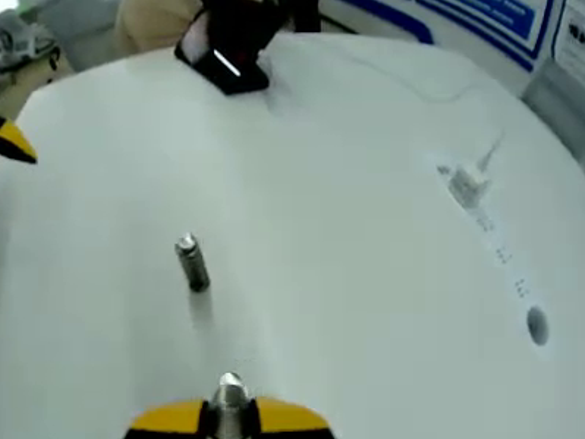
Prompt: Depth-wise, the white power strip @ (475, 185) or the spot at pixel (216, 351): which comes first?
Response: The nearer one is the spot at pixel (216, 351).

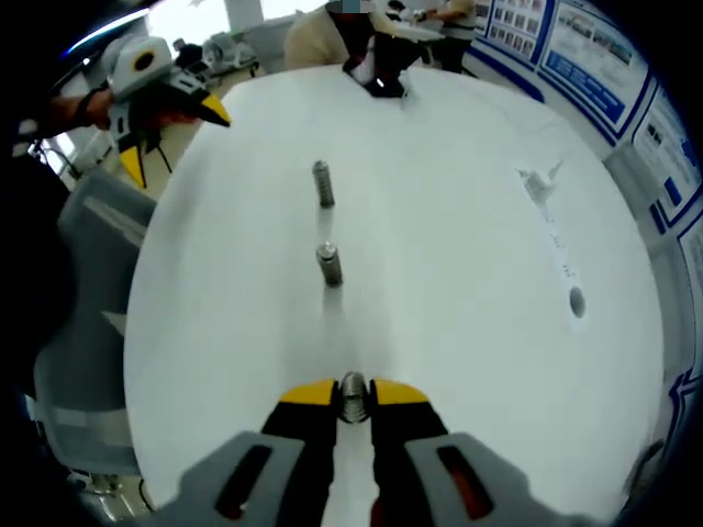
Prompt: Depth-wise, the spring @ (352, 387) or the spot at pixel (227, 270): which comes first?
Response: The nearer one is the spring @ (352, 387).

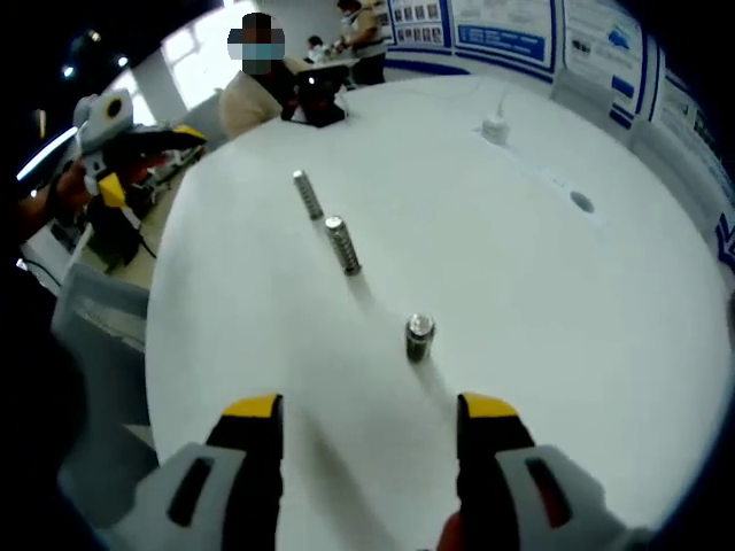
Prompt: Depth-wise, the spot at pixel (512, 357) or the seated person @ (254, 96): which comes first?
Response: The nearer one is the spot at pixel (512, 357).

